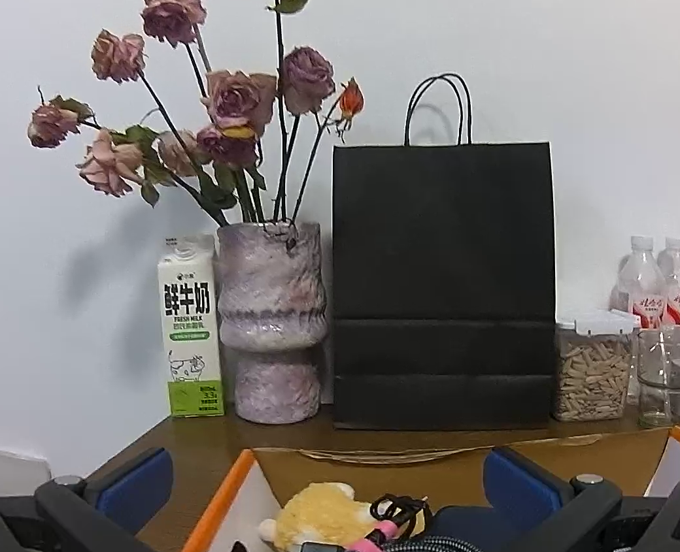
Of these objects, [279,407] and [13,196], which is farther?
[13,196]

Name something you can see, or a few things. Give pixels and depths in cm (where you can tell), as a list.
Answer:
- glass (665,373)
- open cardboard box (215,500)
- yellow plush toy (326,510): 26.5 cm
- seed jar (594,370): 51.7 cm
- milk carton (192,330): 59.7 cm
- black paper bag (443,291): 53.9 cm

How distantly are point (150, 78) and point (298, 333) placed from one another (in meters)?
0.477

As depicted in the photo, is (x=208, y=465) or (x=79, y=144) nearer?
(x=208, y=465)

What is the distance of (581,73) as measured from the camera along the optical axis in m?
0.597

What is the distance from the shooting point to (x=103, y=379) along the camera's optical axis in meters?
0.734

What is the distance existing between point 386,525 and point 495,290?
359mm

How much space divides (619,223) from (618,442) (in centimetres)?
40.3

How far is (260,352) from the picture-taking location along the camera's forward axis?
56.2cm

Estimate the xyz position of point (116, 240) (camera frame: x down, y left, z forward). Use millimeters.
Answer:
(-63, 351, 715)

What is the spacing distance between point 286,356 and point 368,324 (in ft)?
0.346

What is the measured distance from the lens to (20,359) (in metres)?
0.762

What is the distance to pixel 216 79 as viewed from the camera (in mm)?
456

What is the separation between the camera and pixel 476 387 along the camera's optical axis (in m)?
0.530

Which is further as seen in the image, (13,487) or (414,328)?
(13,487)

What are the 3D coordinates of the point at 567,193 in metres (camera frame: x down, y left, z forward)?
(-0.120, -0.310, 0.614)

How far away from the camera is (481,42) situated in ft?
2.021

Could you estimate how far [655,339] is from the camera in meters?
0.515
